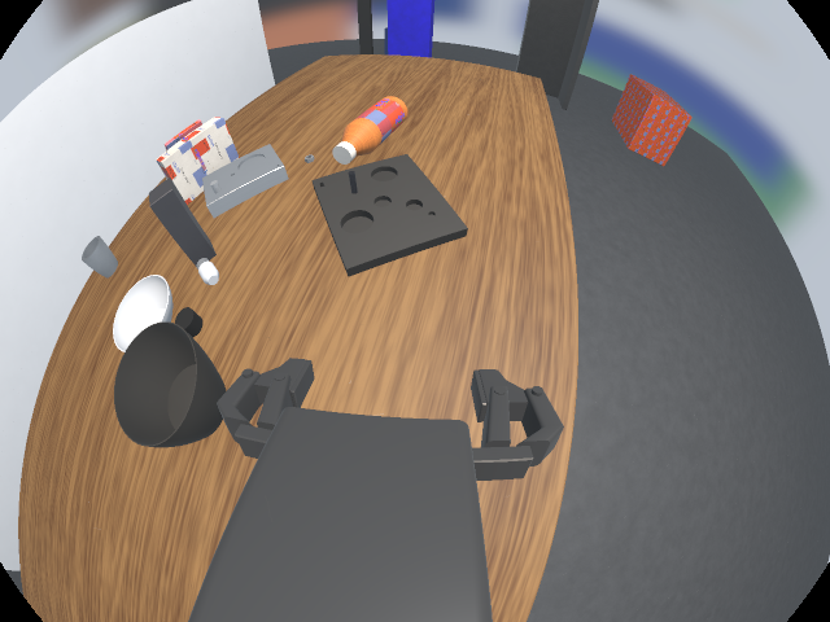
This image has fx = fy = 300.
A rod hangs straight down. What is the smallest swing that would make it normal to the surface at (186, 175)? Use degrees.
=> 90 deg
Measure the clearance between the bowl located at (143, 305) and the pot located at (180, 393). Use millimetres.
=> 24mm
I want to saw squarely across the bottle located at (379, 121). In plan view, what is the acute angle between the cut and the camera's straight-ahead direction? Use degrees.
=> 68 deg
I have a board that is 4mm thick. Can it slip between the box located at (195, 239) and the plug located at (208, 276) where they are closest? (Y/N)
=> Y
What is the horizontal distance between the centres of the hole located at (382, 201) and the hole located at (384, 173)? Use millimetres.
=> 57mm
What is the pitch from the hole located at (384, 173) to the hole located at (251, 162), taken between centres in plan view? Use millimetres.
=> 209mm
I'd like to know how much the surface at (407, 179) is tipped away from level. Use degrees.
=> 0 deg
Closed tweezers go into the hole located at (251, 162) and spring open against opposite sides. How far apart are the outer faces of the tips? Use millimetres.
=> 45mm
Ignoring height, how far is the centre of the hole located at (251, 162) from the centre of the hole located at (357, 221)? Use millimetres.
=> 224mm
